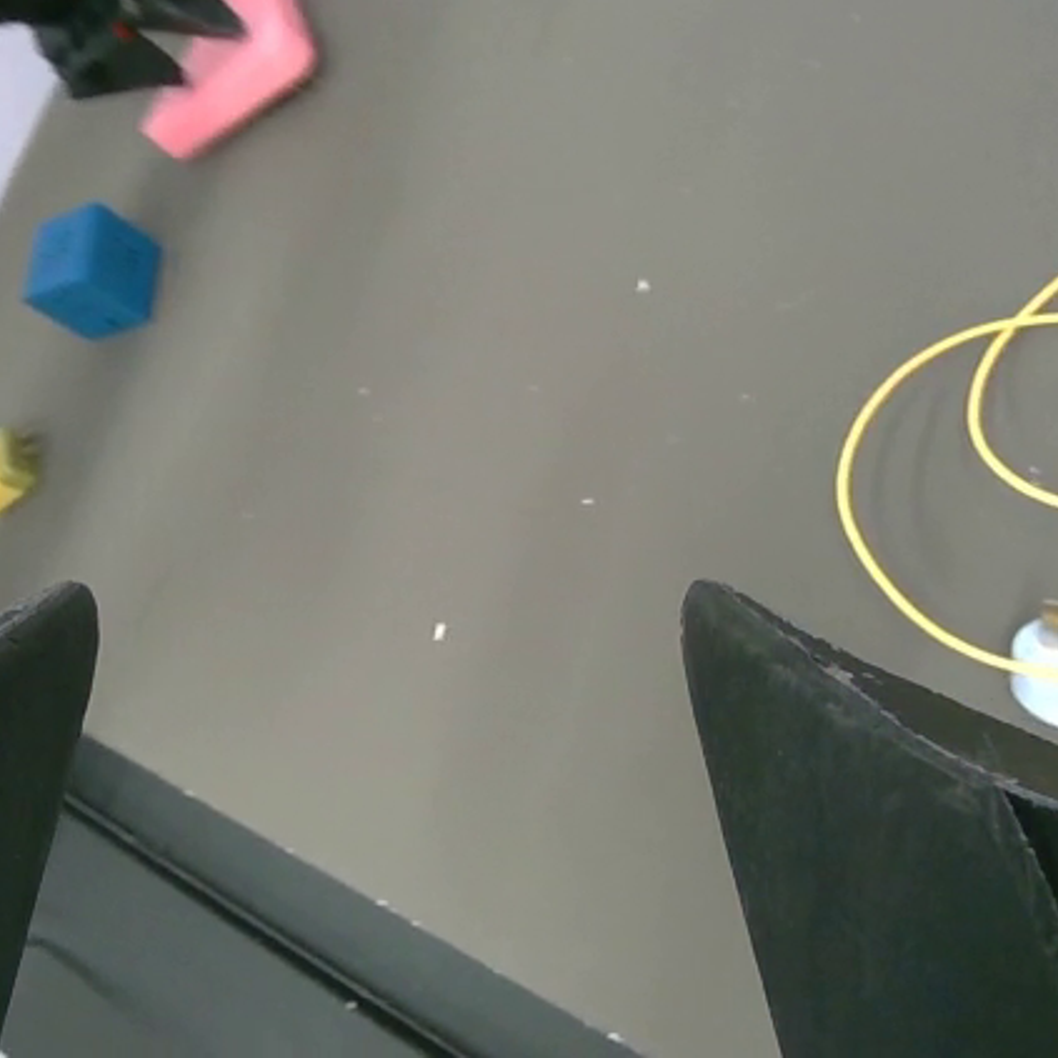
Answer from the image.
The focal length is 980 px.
(1) A crop window starts centred on the image; to bring it closer to the cube at 93,263, should it slide left or right?
Solution: Left.
(2) Would the cube at 93,263 mostly fit inside a crop of the image's left half?
Solution: Yes.
